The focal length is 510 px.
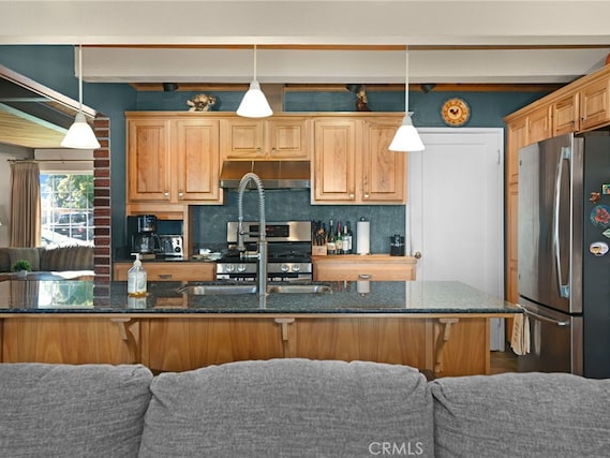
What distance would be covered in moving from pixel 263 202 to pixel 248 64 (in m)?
1.82

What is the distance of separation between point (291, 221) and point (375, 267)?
39.6 inches

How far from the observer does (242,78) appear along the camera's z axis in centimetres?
414

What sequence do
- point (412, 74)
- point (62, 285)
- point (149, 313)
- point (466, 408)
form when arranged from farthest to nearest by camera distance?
1. point (412, 74)
2. point (62, 285)
3. point (149, 313)
4. point (466, 408)

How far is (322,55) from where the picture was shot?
4064 millimetres

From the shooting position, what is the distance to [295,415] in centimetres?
121

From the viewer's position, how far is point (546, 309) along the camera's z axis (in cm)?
351

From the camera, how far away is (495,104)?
5.09 m

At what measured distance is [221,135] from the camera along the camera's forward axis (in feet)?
16.0

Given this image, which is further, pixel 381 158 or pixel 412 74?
pixel 381 158

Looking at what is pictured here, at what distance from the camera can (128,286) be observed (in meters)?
2.61

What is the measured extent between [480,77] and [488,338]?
8.11 ft

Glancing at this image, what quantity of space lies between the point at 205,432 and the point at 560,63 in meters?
4.02

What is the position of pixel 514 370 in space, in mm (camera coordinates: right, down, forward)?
(1808, 1224, 4410)

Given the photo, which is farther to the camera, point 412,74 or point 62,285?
point 412,74

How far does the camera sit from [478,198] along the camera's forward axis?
16.7 feet

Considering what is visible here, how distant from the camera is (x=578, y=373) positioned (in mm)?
3234

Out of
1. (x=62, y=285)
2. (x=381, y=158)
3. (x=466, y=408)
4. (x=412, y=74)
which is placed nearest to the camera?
(x=466, y=408)

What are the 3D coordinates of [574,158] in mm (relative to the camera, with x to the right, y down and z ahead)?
(1690, -444, 3194)

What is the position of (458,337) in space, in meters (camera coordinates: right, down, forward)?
(0.72, 0.51, 2.39)

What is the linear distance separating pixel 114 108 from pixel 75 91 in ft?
1.83

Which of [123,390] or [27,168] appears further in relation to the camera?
[27,168]

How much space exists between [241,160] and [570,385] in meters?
3.94
